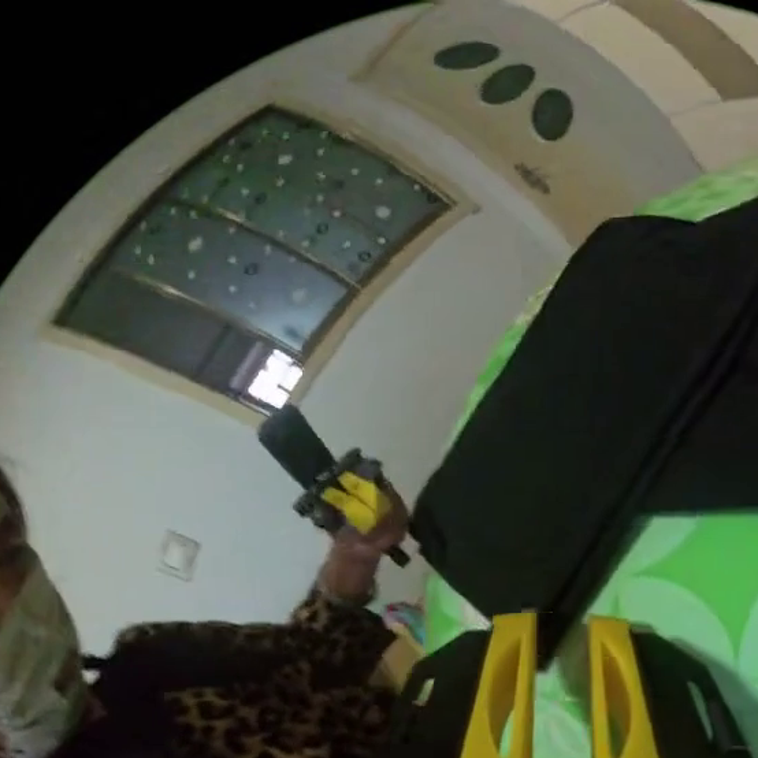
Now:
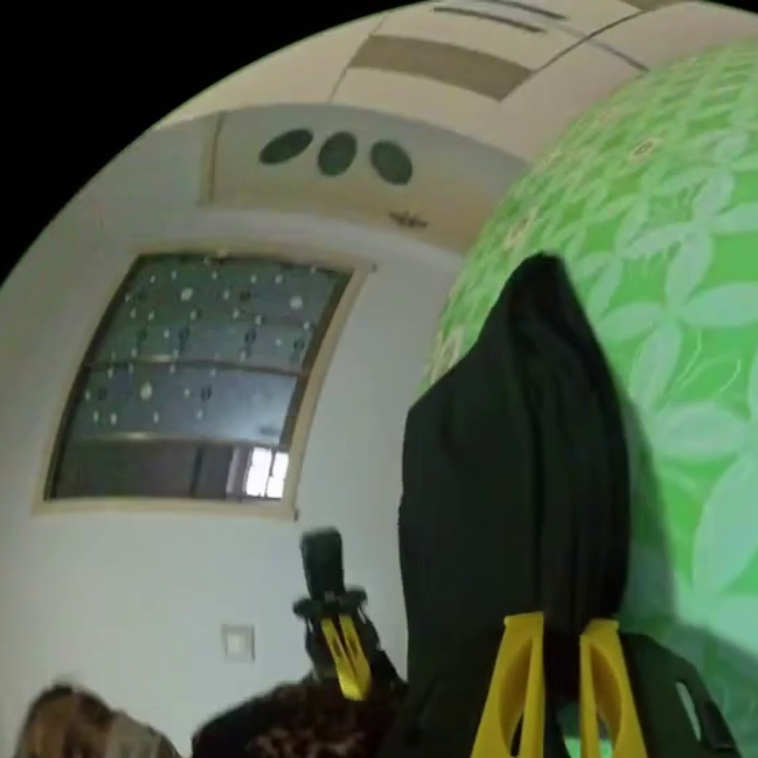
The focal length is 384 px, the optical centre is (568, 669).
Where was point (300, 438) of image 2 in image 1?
[322, 354]
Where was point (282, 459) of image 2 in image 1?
[296, 370]
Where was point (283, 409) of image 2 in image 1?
[319, 317]
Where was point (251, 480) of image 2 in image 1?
[257, 382]
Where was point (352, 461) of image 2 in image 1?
[365, 401]
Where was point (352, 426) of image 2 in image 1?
[380, 363]
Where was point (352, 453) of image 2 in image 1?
[369, 392]
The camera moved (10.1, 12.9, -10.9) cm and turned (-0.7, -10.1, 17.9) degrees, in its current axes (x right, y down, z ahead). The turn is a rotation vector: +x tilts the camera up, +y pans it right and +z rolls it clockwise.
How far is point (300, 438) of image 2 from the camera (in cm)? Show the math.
In image 1: (322, 354)
Lens distortion: too large to triangulate
Depth ≈ 143.2 cm
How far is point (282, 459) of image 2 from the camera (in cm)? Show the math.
In image 1: (296, 370)
Lens distortion: too large to triangulate
Depth ≈ 142.3 cm
